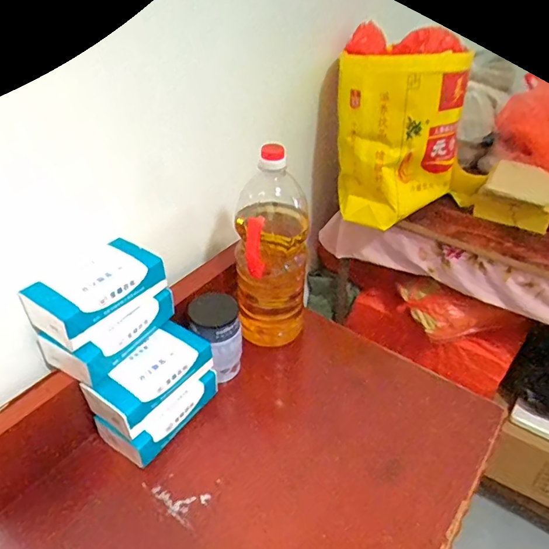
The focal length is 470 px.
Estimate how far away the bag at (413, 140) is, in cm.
92.7
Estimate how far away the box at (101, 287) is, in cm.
60.9
